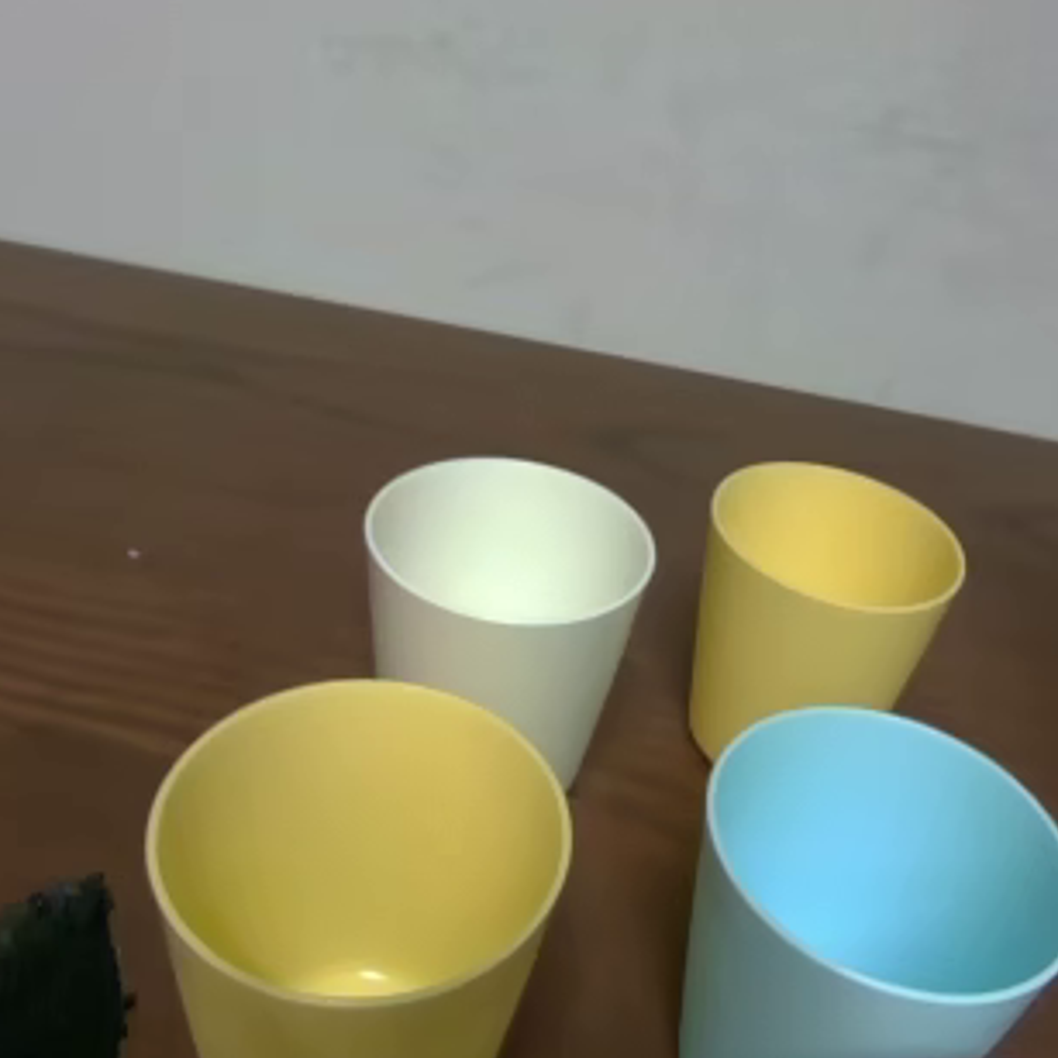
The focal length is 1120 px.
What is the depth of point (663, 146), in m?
0.536
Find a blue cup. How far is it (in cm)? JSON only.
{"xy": [887, 890], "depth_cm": 27.2}
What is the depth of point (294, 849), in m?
0.245
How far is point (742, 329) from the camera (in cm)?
58.2
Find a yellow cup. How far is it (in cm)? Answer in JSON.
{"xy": [835, 560], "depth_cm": 35.8}
